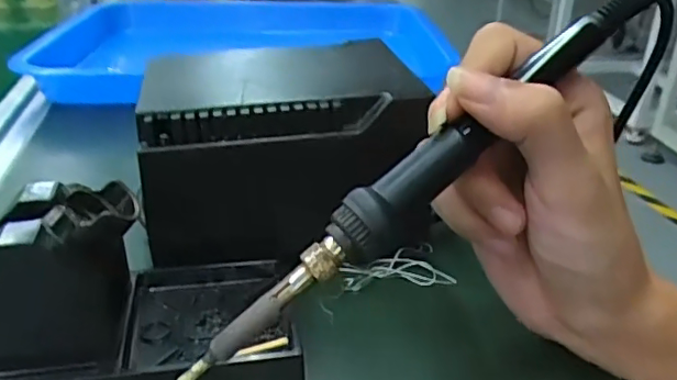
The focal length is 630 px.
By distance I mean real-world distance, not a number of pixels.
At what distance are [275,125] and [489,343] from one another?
0.445ft

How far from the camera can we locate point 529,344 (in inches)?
10.64

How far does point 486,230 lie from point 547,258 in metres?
0.024

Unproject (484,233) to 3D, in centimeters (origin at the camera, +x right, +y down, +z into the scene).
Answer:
(5.5, 1.6, 23.6)

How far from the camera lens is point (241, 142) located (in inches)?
11.31

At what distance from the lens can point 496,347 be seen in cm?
27.2

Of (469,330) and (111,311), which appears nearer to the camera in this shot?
(111,311)

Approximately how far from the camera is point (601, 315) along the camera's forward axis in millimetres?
234

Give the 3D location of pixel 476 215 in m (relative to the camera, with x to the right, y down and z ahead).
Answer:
(0.051, 0.010, 0.232)

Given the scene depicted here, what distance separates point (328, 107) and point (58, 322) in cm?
14.6

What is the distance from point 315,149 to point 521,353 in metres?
0.128

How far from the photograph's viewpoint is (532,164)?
0.683 feet

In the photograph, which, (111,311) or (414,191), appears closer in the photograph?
(414,191)

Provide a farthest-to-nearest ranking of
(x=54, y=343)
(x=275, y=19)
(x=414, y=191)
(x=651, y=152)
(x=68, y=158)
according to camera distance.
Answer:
(x=651, y=152) > (x=275, y=19) > (x=68, y=158) > (x=54, y=343) > (x=414, y=191)

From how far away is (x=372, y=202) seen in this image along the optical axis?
0.680ft

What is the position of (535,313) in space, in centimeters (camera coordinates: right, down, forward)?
(8.1, 5.1, 25.9)

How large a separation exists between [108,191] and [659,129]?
2258 mm

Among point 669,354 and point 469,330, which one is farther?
point 469,330

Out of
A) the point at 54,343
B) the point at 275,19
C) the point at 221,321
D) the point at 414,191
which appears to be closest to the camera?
the point at 414,191

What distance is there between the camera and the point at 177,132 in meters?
0.281

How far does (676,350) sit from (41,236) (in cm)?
24.0

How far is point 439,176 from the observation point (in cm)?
21.5

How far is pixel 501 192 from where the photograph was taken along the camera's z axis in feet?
0.731
